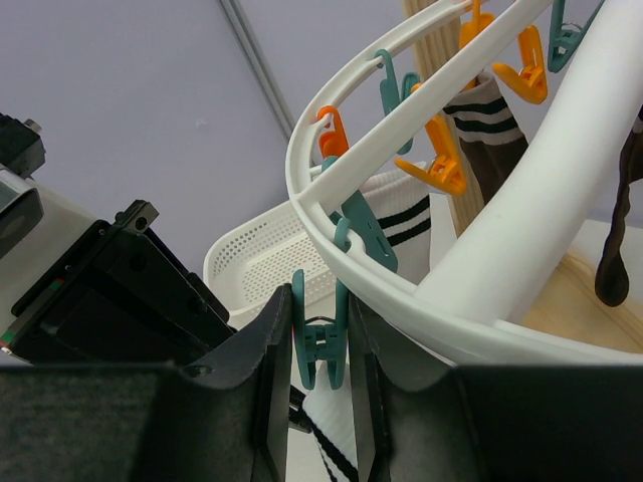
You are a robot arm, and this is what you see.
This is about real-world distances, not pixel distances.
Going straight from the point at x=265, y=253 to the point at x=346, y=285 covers 76.0 cm.
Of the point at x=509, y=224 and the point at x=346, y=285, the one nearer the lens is the point at x=509, y=224.
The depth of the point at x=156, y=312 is 16.7 cm.
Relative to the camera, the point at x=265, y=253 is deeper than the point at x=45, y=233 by 72.8 cm.
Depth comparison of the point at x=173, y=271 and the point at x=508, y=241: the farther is the point at x=173, y=271.
